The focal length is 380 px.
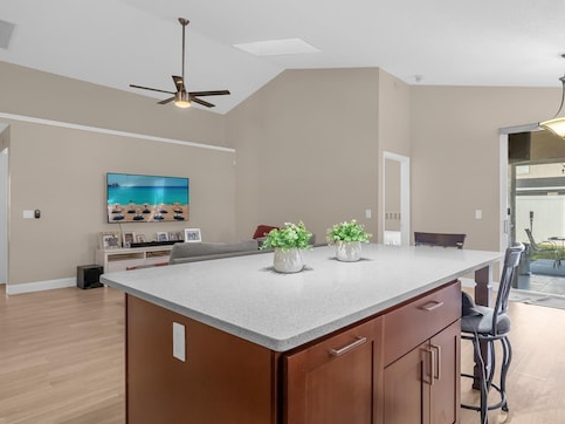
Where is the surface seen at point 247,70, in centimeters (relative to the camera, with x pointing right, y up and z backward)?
(-60, 248, -664)

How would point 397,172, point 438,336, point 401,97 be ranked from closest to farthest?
point 438,336 < point 401,97 < point 397,172

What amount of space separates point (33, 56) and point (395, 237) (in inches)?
252

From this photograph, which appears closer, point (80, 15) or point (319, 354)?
point (319, 354)

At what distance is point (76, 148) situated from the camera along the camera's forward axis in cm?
593

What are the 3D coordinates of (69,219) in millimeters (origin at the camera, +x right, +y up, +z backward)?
(-3224, -114, -5927)

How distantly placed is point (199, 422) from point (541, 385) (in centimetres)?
242

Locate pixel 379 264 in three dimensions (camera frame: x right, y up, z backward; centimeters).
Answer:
(54, -29, -204)

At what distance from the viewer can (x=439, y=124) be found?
18.9 feet

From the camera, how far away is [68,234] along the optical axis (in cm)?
592

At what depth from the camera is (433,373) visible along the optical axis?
1585mm

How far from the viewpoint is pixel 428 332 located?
1.56 meters

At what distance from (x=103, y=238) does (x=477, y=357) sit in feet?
18.6

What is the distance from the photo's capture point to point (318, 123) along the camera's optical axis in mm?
6094

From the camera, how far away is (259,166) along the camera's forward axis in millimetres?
7221

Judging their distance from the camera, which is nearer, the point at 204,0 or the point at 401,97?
the point at 204,0

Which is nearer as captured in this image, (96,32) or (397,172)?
(96,32)

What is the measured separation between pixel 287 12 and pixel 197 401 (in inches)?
147

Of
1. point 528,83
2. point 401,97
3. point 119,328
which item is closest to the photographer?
point 119,328

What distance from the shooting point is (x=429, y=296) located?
5.17 feet

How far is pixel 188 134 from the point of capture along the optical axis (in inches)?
299

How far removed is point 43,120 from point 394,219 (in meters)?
6.12

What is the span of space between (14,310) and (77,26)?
3.65 m
